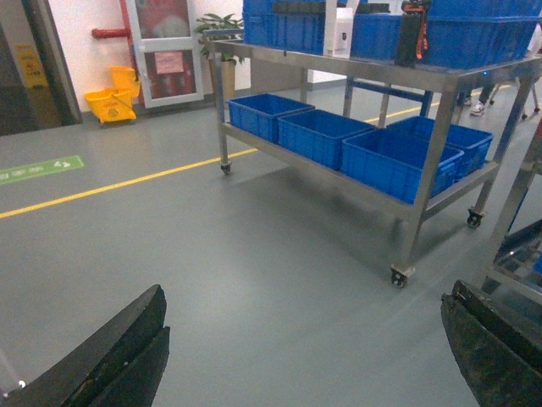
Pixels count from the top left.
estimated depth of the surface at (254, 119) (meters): 2.03
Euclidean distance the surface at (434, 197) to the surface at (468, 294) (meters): 1.46
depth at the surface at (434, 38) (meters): 1.33
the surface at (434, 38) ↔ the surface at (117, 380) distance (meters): 1.59
